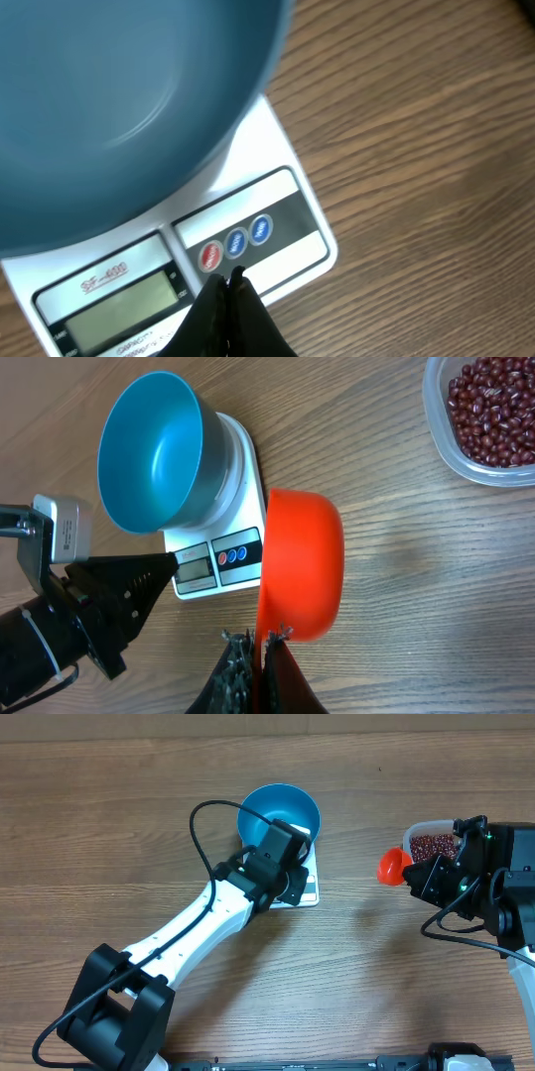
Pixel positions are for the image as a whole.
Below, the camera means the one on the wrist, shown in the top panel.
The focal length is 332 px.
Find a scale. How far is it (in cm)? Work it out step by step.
Position in the image: (278, 133)
Edges: (36, 334), (306, 176)
Apparent size = √((306 − 36)² + (334 − 176)²) = 313 px
Physical size ≈ 15.2 cm
Distance from the camera = focal length × physical size / apparent size = 332 × 15.2 / 313 = 16.1 cm
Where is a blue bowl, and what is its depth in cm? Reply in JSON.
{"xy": [81, 102], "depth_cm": 14.8}
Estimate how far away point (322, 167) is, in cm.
19.7
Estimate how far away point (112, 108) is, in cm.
14.9
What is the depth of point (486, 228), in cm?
20.3
